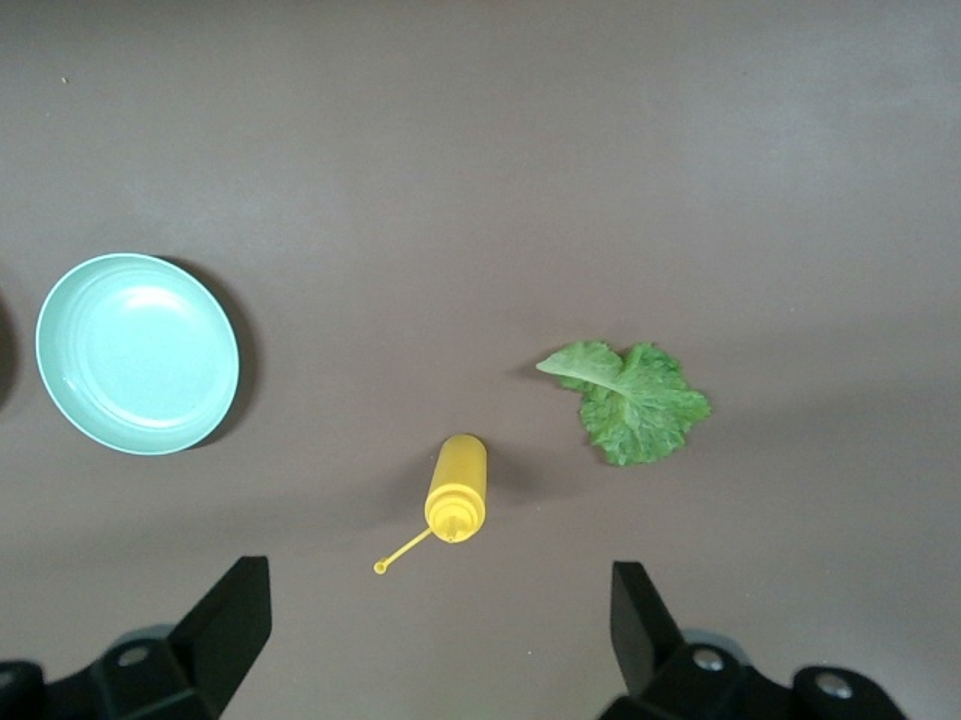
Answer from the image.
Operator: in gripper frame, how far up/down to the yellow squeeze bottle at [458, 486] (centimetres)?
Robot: down: 7 centimetres
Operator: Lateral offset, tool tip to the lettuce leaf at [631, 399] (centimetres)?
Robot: right: 15 centimetres
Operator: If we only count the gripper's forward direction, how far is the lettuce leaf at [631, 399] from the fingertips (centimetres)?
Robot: ~39 centimetres
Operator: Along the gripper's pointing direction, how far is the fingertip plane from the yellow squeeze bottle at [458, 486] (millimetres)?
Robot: ~281 millimetres
